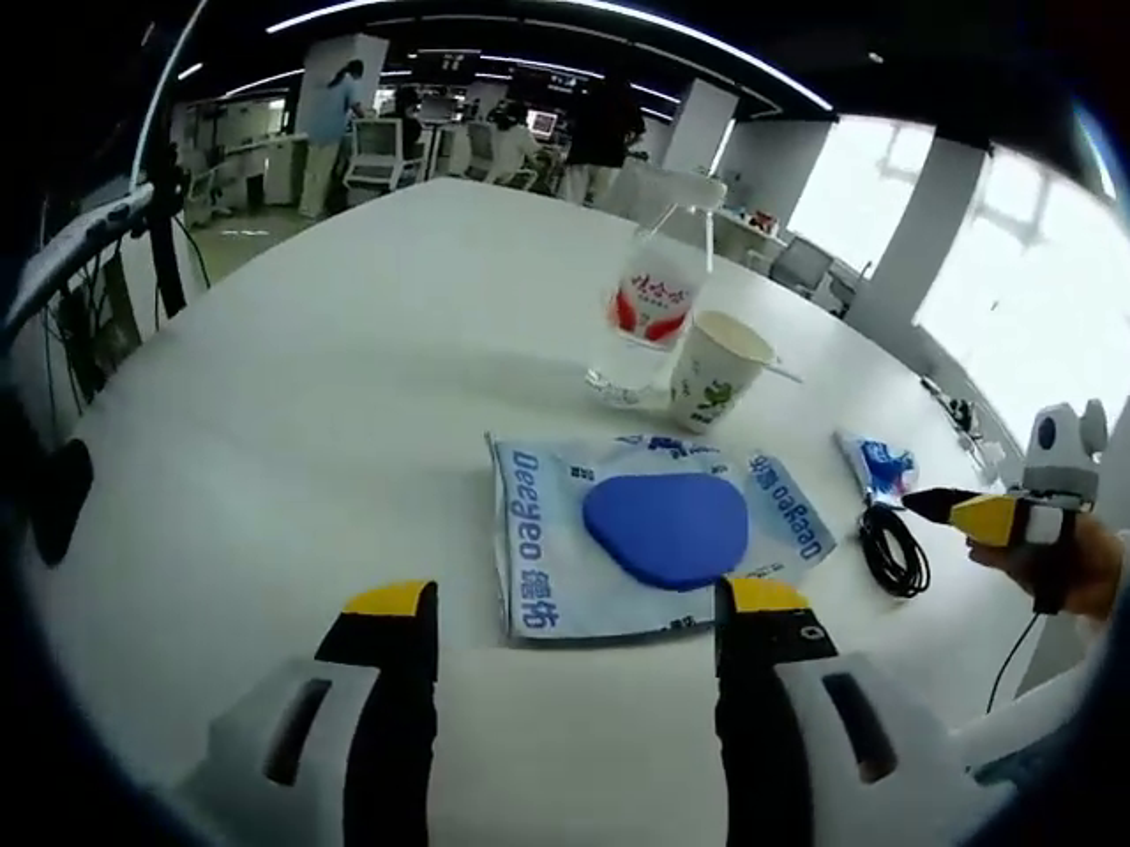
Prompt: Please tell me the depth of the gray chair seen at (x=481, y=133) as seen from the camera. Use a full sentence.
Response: The distance from the camera to the gray chair seen at (x=481, y=133) is 212.2 cm.

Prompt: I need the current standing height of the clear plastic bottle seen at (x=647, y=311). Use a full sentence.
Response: The clear plastic bottle seen at (x=647, y=311) stands 16.5 cm high.

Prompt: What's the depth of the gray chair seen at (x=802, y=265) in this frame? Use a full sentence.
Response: The camera sees the gray chair seen at (x=802, y=265) at a depth of 243.7 cm.

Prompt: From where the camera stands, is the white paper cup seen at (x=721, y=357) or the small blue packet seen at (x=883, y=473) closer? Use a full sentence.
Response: Between the white paper cup seen at (x=721, y=357) and the small blue packet seen at (x=883, y=473), the one more in the foreground is the white paper cup.

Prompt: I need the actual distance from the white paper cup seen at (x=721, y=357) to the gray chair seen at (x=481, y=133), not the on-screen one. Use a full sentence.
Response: The distance from the white paper cup seen at (x=721, y=357) to the gray chair seen at (x=481, y=133) is 294.7 cm.

